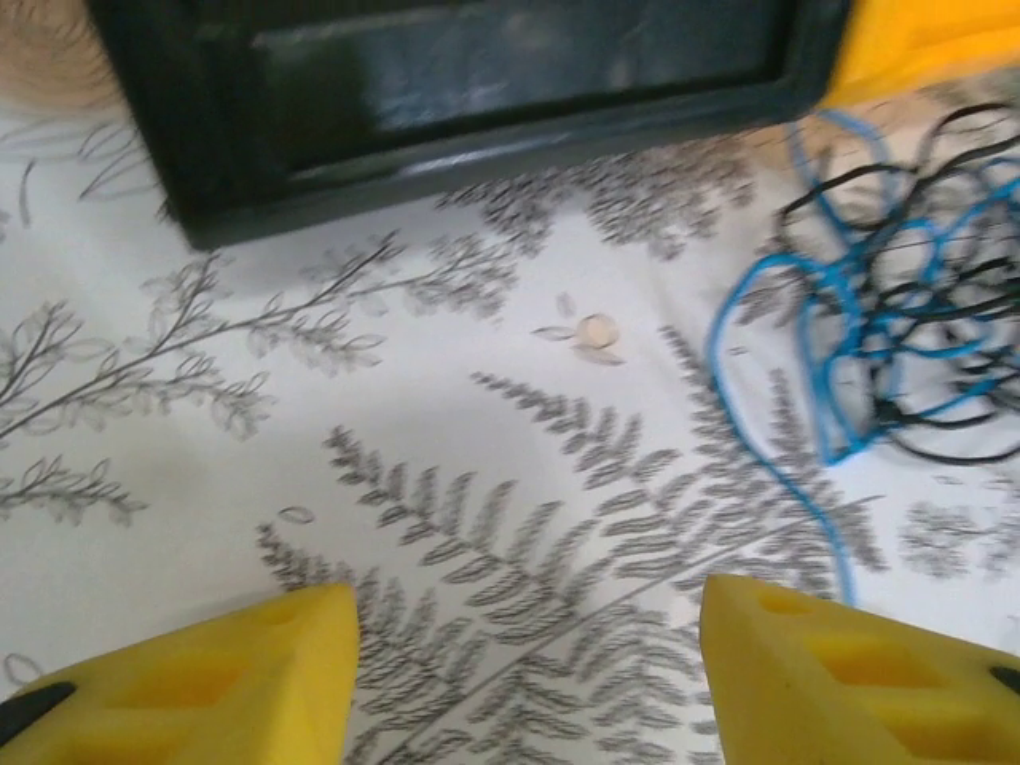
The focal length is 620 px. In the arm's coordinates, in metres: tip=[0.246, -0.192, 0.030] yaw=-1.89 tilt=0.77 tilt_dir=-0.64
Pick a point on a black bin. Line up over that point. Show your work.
Black bin: pixel (478, 96)
Where the gripper would land: (496, 602)
Error right in the picture ≈ -0.012 m
Error up in the picture ≈ 0.075 m
Picture right, in the arm's axes = (cos(yaw), sin(yaw)) = (cos(-1.89), sin(-1.89)) = (-0.314, -0.949)
Picture up, in the arm's axes = (-sin(yaw), cos(yaw)) = (0.949, -0.314)
Move = error right × picture right + error up × picture up = -0.012 × (-0.314, -0.949) + 0.075 × (0.949, -0.314) = (0.075, -0.012) m
New position = tip + move = (0.246, -0.192) + (0.075, -0.012) = (0.321, -0.204) m
Length of the move = √(0.075² + (-0.012)²) = 0.076 m
Lined up to begin with (within 0.02 m)? 0.076 ≥ 0.02, so no
